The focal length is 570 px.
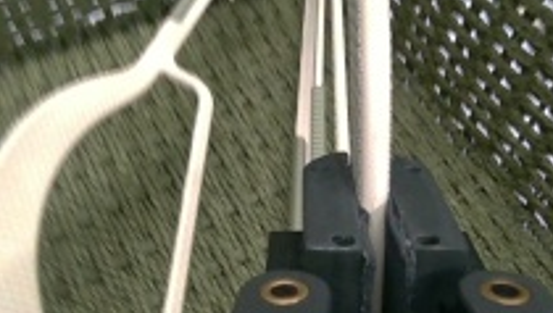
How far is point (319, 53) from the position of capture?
0.314m

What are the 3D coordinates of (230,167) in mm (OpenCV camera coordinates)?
(-22, 5, 277)

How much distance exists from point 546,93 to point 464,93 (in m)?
0.051

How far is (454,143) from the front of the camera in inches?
11.53

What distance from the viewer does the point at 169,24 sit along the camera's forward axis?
253 mm

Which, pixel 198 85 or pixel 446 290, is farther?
pixel 198 85

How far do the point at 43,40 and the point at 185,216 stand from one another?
0.132 metres

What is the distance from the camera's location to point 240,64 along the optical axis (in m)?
0.312

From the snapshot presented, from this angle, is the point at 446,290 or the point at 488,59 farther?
the point at 488,59

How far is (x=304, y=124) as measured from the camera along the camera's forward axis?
29.4cm

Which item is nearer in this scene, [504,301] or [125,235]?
[504,301]

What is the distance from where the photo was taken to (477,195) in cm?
27.6

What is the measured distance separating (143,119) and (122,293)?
0.298 feet

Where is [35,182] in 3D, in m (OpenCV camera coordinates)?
(-0.075, 0.008, 0.183)

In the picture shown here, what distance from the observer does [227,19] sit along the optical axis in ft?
1.085

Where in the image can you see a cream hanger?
[369,51]

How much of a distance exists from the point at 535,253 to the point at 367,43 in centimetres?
21.2

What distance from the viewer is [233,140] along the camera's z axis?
0.936 feet
